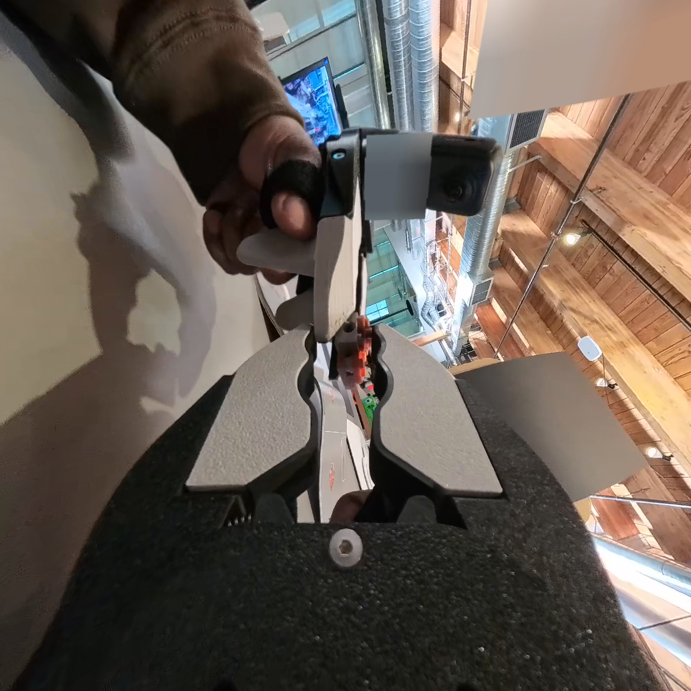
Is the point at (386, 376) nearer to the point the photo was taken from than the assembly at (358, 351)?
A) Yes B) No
A

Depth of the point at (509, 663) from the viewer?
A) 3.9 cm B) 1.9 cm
A

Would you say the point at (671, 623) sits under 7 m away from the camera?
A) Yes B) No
A

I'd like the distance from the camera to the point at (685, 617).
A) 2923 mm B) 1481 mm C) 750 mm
A

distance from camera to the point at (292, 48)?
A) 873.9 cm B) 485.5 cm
B

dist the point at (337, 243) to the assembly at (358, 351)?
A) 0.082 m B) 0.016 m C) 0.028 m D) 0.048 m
D

